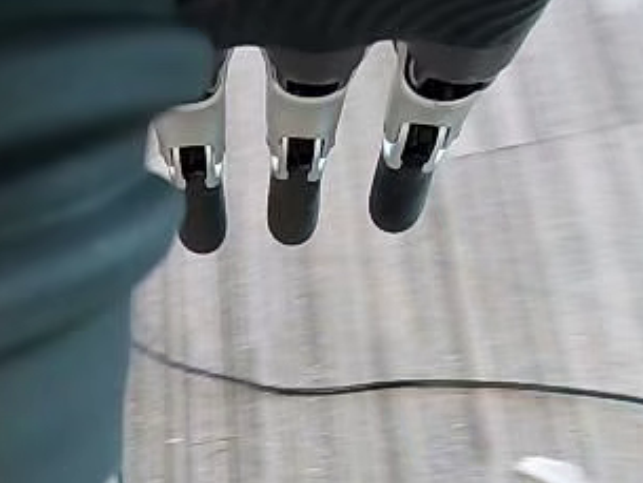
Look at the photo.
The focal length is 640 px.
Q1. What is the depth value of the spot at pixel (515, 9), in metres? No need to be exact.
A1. The z-distance from the camera to the spot at pixel (515, 9) is 0.09 metres.

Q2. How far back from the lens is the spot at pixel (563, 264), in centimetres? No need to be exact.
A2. In this image, the depth of the spot at pixel (563, 264) is roughly 57 centimetres.

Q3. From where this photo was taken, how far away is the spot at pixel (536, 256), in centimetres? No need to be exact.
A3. In this image, the depth of the spot at pixel (536, 256) is roughly 58 centimetres.

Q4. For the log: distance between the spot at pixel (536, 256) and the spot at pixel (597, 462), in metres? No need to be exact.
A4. The vector from the spot at pixel (536, 256) to the spot at pixel (597, 462) has a length of 0.17 metres.

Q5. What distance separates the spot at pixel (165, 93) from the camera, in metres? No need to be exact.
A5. The depth of the spot at pixel (165, 93) is 0.06 metres.

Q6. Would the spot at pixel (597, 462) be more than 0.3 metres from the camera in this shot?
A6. Yes.

